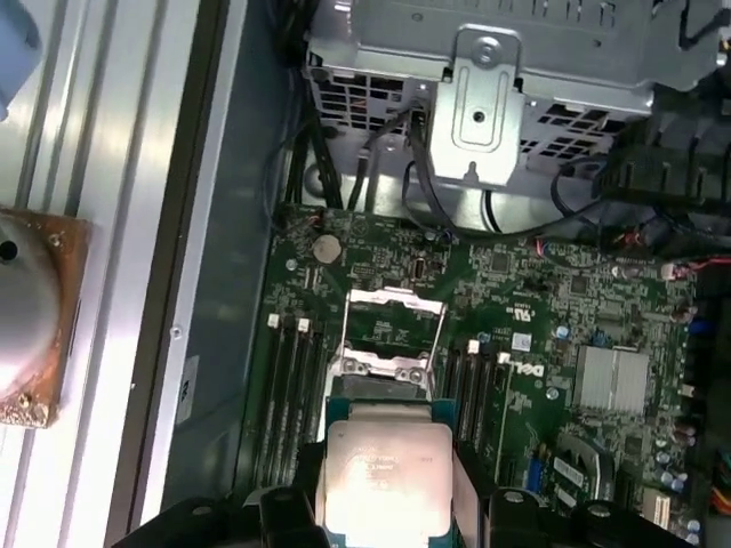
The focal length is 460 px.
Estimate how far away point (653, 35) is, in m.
0.242
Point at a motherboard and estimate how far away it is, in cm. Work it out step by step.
Pixel: (556, 347)
Edges: (254, 345), (682, 395)
Size in pixels = sqrt((682 - 254)^2 + (395 - 345)^2) = 431 px
True size ≈ 30.2 cm
Distance from the camera = focal length * true size / size in pixels = 460 * 30.2 / 431 = 32.2 cm
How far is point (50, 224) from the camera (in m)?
0.336
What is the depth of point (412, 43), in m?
0.247
